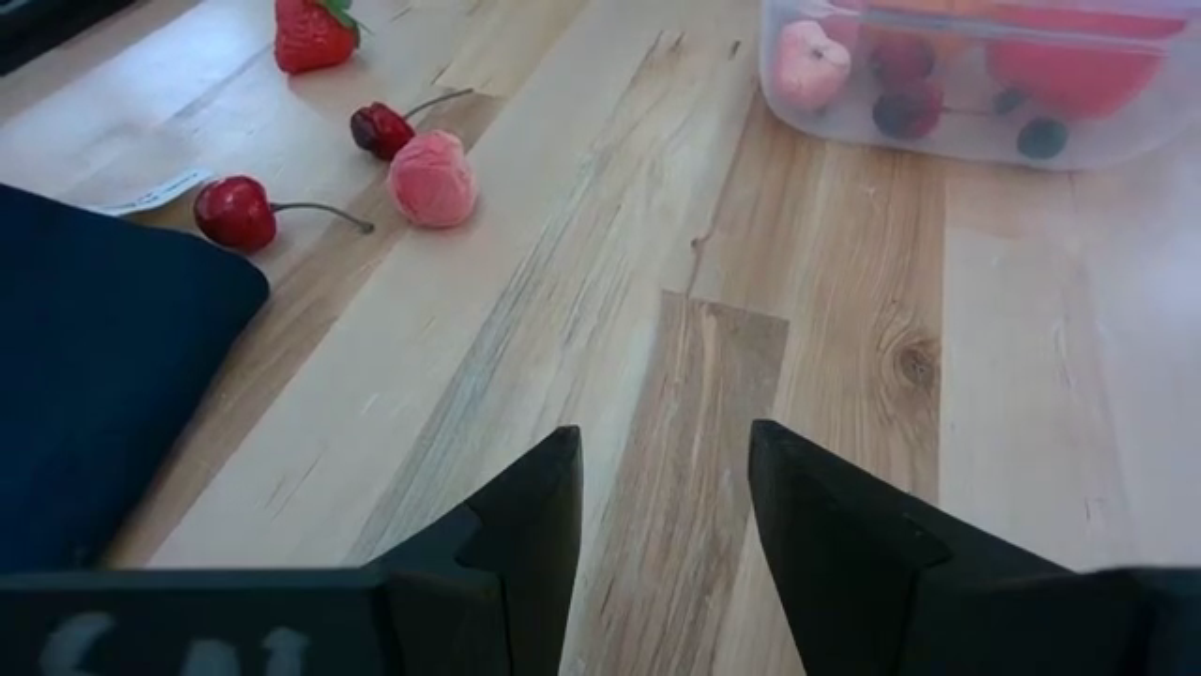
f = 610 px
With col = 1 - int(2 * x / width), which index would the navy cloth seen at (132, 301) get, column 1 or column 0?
Column 1
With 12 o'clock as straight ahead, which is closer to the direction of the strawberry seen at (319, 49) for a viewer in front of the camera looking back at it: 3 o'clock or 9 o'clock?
3 o'clock
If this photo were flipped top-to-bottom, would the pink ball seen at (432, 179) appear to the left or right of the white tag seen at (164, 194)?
Right
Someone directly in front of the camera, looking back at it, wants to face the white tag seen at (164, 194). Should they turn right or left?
Right
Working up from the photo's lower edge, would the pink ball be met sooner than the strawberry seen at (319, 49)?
Yes
